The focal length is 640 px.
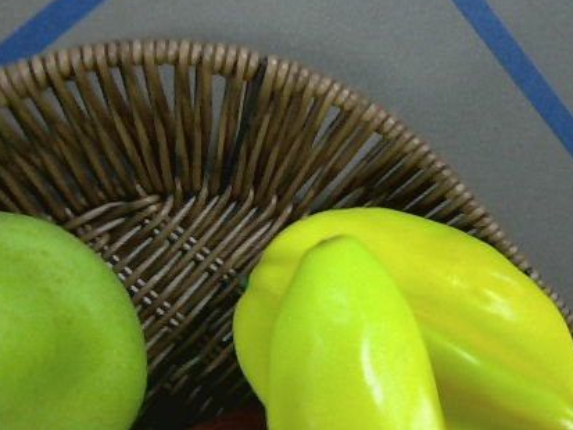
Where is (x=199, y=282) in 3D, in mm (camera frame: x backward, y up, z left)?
(-218, -23, 29)

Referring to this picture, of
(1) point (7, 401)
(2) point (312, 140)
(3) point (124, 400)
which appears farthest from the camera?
(2) point (312, 140)

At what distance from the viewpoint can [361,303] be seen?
0.14 metres

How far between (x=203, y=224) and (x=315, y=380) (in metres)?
0.10

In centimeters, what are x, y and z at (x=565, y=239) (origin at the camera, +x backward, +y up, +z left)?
(-24.6, -1.0, -11.0)

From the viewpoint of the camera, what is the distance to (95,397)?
0.547ft

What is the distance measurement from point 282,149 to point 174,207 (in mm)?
42

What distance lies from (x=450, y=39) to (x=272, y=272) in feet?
0.40

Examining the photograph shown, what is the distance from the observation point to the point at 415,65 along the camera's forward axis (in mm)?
234

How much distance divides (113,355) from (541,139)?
0.17 m

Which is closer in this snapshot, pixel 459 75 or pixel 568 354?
pixel 568 354

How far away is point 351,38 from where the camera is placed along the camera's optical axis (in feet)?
0.76

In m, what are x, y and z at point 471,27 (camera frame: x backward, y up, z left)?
(-0.236, 0.071, -0.069)

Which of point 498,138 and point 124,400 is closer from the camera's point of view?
point 124,400

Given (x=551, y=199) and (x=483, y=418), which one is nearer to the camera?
(x=483, y=418)

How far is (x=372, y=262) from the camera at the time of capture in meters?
0.14

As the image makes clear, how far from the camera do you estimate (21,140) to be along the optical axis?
0.647 feet

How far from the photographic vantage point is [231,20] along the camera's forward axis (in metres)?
0.23

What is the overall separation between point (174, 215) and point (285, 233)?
0.174 ft

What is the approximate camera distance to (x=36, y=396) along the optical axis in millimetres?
155

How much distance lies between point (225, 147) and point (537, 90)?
12.4cm

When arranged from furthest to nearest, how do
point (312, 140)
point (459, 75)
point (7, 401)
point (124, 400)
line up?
point (459, 75) → point (312, 140) → point (124, 400) → point (7, 401)

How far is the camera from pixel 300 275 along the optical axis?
146 mm
